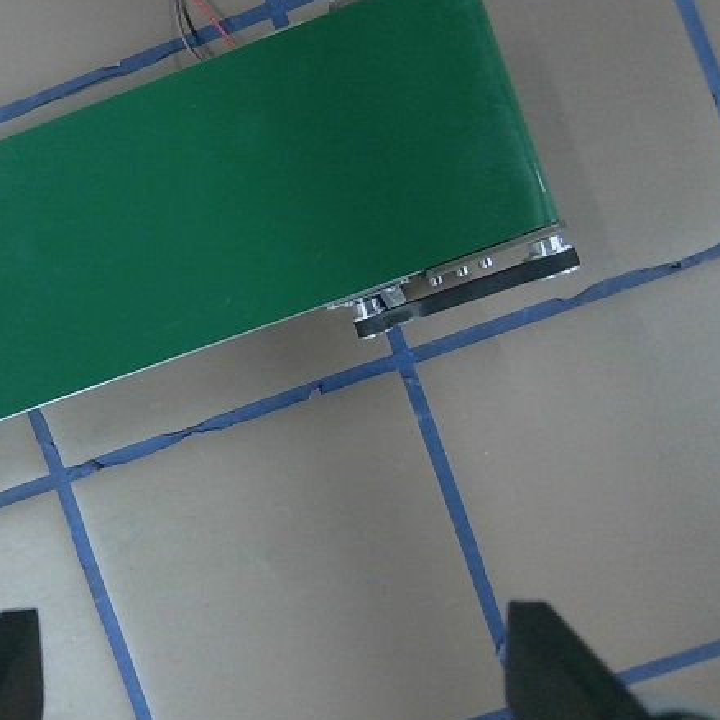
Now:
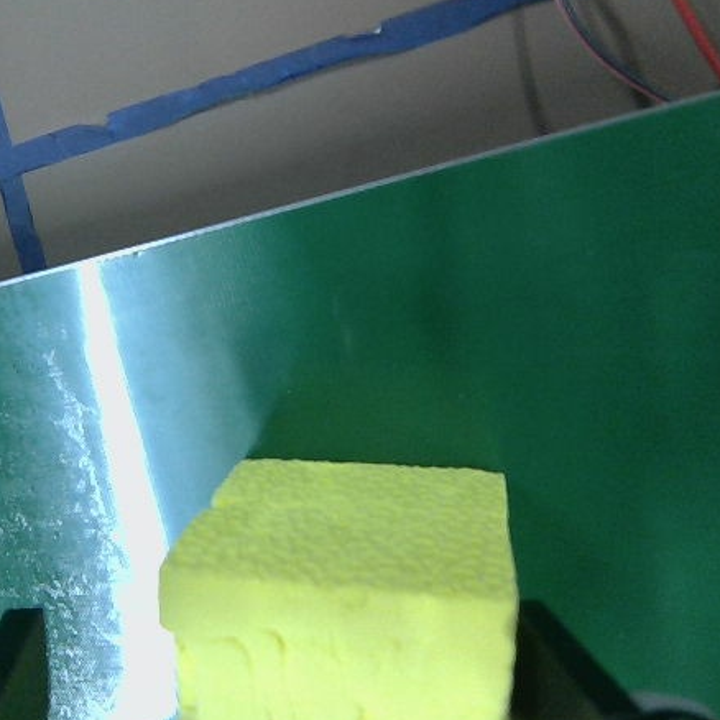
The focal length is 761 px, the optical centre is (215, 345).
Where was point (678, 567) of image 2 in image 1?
[244, 227]
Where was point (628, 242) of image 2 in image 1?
[204, 108]
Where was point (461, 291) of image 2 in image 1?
[151, 133]
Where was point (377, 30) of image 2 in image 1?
[118, 64]
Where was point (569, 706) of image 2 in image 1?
on the gripper
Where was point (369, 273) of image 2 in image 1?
[116, 131]
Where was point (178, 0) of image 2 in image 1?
[25, 56]
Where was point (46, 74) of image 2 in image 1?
out of view
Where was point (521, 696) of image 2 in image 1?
on the gripper
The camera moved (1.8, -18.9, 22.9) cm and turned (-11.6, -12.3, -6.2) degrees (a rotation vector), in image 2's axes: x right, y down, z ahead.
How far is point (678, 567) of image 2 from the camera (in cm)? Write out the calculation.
Same point in image 1: (244, 227)
Lens distortion: small
With the camera's turn undone = (244, 227) rotated by (11.6, 12.3, 6.2) degrees = (441, 68)
Shift in y = 68 - 567 = -499 px
Pixels from centre = 68 - 345 = -277 px
Depth = (focal length * move down - pixels from centre * move ahead) / shift = (761 * (-18.9) - (-277) * 22.9) / (-499) = (-14382.9 - (-6343.3)) / (-499) = -8039.6 / (-499) = 16.1 cm
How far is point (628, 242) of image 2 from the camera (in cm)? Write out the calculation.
Same point in image 1: (204, 108)
Lens distortion: small
With the camera's turn undone = (204, 108) rotated by (11.6, 12.3, 6.2) degrees = (415, -74)
Shift in y = -74 - 242 = -316 px
Pixels from centre = -74 - 345 = -419 px
Depth = (focal length * move down - pixels from centre * move ahead) / shift = (761 * (-18.9) - (-419) * 22.9) / (-316) = (-14382.9 - (-9595.1)) / (-316) = -4787.8 / (-316) = 15.2 cm
